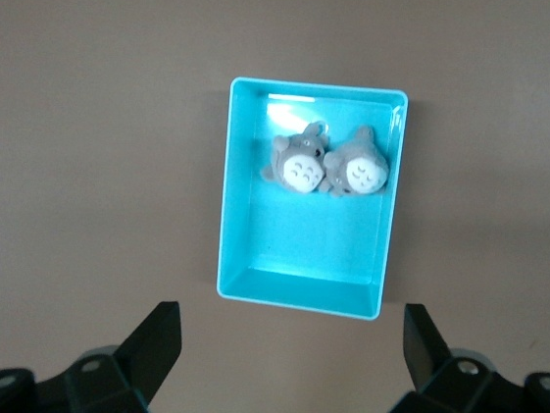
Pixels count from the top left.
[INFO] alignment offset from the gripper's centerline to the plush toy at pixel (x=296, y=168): 1.8 centimeters to the left, then 4.7 centimeters up
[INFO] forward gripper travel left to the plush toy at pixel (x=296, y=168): 39.5 centimeters
